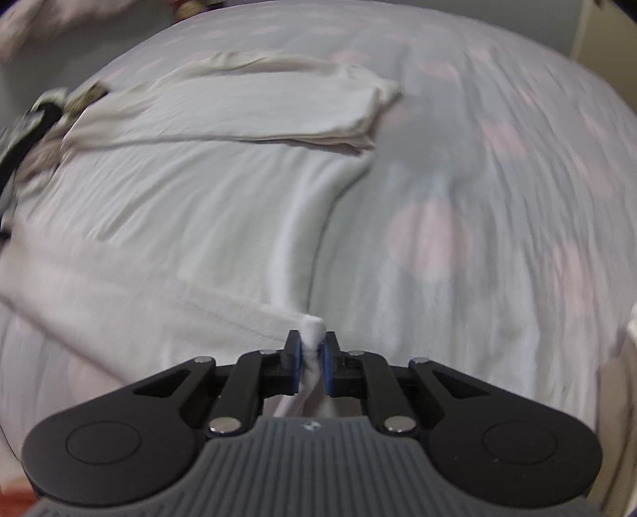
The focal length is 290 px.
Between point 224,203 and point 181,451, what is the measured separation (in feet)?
0.70

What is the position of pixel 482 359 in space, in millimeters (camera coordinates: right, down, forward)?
(108, 58, 162)

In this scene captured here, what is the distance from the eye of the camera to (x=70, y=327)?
6.83 inches

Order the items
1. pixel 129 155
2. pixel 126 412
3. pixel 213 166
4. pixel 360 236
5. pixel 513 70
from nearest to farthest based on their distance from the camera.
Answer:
1. pixel 126 412
2. pixel 360 236
3. pixel 213 166
4. pixel 129 155
5. pixel 513 70

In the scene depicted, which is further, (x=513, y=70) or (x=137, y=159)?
(x=513, y=70)

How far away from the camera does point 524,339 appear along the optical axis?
16.4cm

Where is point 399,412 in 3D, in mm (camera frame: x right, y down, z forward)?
(20, 33, 61)

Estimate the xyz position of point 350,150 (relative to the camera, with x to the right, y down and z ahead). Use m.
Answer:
(0.034, -0.109, 0.256)

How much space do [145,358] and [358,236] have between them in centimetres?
16.6

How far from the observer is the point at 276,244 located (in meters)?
0.21

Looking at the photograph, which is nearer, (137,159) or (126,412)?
(126,412)

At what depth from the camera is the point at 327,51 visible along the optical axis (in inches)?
15.56

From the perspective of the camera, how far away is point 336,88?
31.9cm

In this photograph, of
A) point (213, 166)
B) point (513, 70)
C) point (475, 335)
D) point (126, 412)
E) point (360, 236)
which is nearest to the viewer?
point (126, 412)

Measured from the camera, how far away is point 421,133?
0.27 m

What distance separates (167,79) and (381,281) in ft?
1.58

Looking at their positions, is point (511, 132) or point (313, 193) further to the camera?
point (511, 132)

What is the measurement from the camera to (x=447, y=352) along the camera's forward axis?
0.547ft

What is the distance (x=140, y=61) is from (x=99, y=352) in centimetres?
74.3

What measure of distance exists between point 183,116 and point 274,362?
13.76 inches

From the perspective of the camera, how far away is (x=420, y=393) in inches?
2.94

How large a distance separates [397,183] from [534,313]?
15.2 cm

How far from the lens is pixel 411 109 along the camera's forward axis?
29.2 cm
